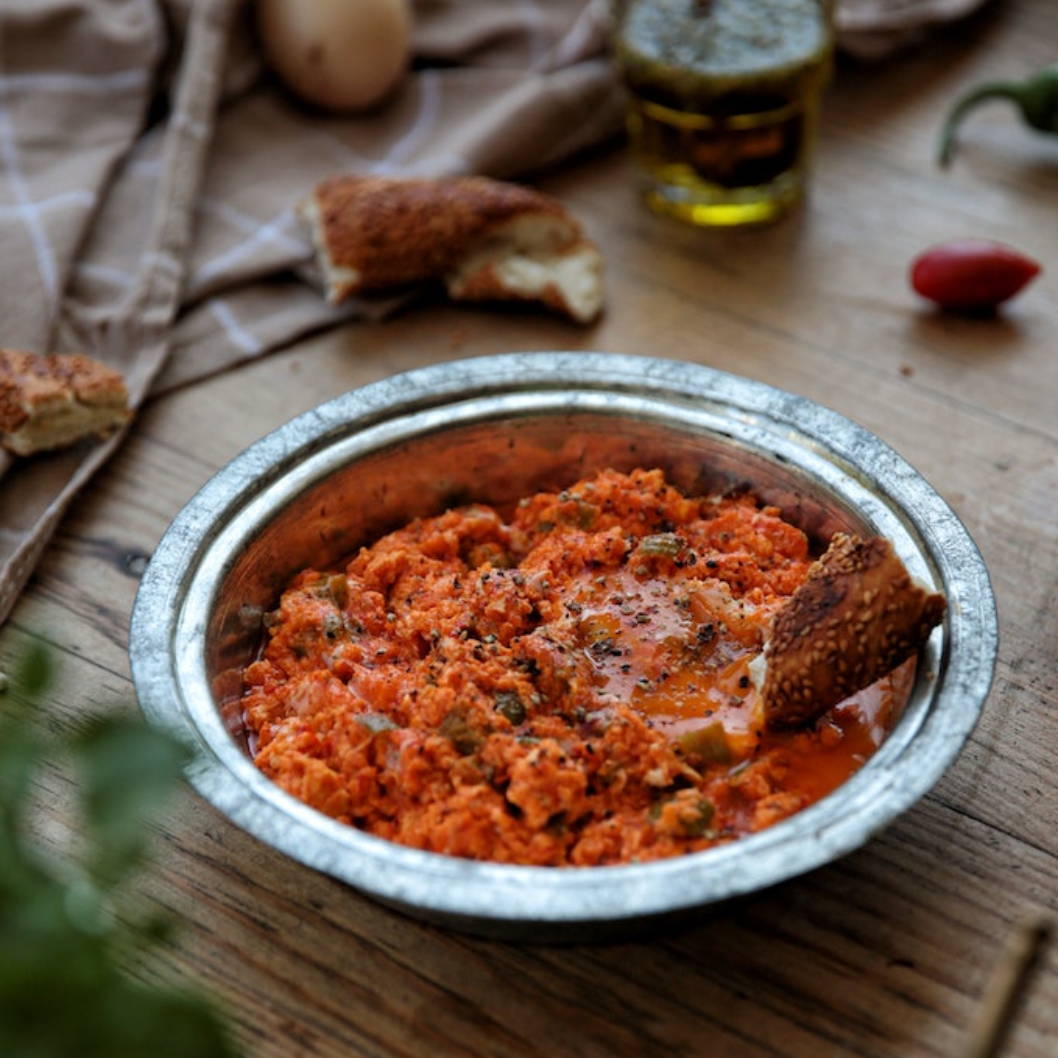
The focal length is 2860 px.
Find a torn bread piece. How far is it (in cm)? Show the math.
Location: (454, 242)
Edges: (304, 215), (602, 267)
Apparent size = sqrt((602 - 304)**2 + (267 - 215)**2) = 303 px
Actual size ~ 8.3 cm
Depth = focal length * actual size / apparent size = 2860 * 8.3 / 303 = 78.3 cm
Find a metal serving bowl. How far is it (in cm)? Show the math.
Location: (505, 466)
Edges: (139, 600), (991, 608)
Apparent size = sqrt((991 - 139)**2 + (608 - 600)**2) = 852 px
Actual size ~ 19.9 cm
Depth = focal length * actual size / apparent size = 2860 * 19.9 / 852 = 66.8 cm
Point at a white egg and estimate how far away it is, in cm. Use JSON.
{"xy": [334, 19], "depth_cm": 83.1}
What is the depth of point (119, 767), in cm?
47.3
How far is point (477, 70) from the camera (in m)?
0.858
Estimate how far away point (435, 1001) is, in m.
0.604
